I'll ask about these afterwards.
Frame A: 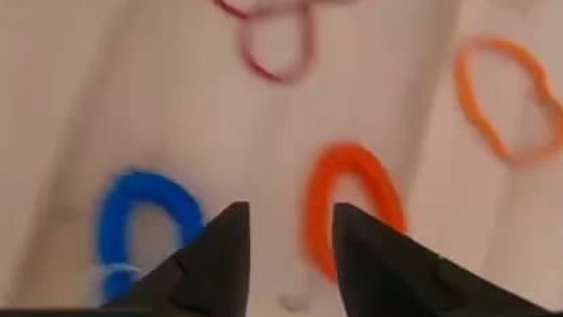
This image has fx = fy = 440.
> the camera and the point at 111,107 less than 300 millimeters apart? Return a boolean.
True
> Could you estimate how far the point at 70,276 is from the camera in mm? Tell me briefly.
Looks like 155 millimeters.
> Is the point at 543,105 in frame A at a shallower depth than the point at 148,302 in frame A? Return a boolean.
False
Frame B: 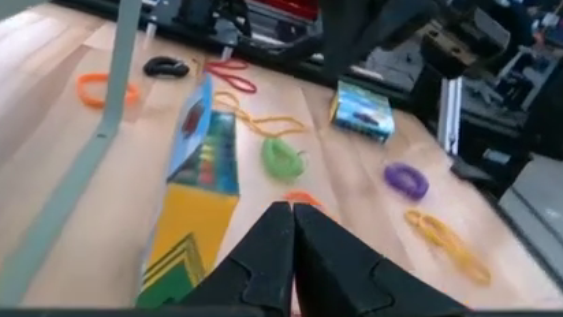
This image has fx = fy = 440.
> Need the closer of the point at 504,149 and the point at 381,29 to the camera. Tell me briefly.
The nearer one is the point at 381,29.
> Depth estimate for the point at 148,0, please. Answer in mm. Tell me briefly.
715 millimeters or so.
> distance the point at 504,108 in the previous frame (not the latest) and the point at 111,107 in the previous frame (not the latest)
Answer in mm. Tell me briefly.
About 176 millimeters apart.
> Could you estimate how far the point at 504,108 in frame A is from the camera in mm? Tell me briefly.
213 millimeters, roughly.
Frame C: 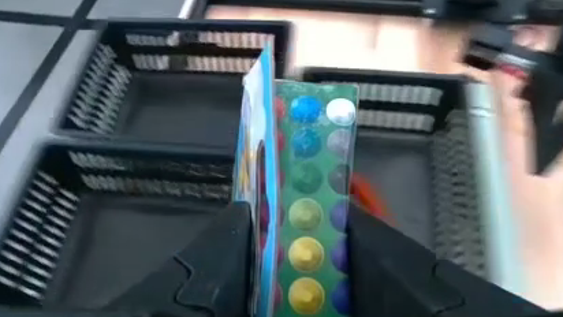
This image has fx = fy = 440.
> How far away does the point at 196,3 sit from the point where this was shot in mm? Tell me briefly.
I'd estimate 636 millimeters.
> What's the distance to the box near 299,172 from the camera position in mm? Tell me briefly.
97 millimeters, roughly.
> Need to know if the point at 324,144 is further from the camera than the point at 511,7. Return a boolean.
False
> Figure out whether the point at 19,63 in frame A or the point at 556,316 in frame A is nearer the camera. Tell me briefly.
The point at 556,316 in frame A is nearer the lens.
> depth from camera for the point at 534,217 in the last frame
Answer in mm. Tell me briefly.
It's 461 millimeters away.
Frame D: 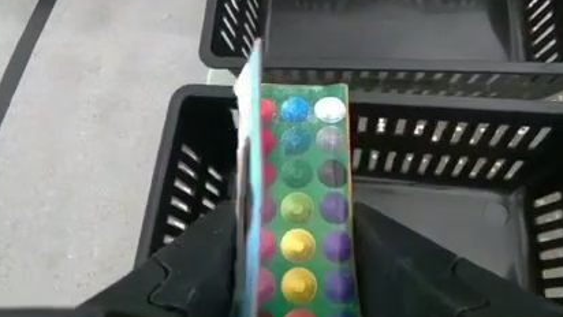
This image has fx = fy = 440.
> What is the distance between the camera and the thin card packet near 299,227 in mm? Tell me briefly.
Maybe 93 millimeters.
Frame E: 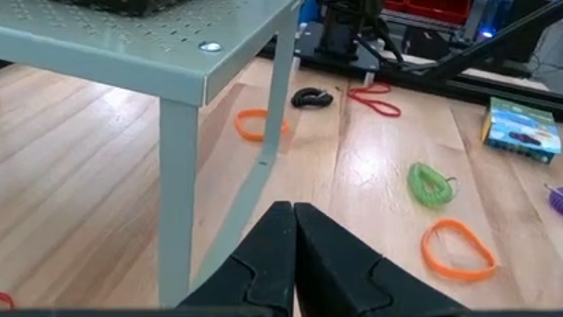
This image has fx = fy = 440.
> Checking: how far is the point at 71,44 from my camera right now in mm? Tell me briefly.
Estimated at 158 millimeters.
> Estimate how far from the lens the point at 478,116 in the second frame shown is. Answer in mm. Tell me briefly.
I'd say 742 millimeters.
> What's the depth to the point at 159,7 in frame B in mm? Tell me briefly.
About 633 millimeters.
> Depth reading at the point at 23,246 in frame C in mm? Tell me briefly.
I'd estimate 289 millimeters.
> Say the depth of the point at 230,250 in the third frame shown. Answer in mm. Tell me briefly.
79 millimeters.
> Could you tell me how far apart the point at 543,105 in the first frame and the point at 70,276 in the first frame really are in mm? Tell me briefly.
Around 223 millimeters.
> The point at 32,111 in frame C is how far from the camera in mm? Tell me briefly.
1697 millimeters from the camera.
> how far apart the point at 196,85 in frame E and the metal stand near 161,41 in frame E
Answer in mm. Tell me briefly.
Approximately 37 millimeters.
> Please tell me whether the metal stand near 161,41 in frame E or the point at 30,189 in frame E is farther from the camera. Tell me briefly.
That would be the point at 30,189 in frame E.
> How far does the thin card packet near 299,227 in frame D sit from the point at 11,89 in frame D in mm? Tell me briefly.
It's about 1381 millimeters.
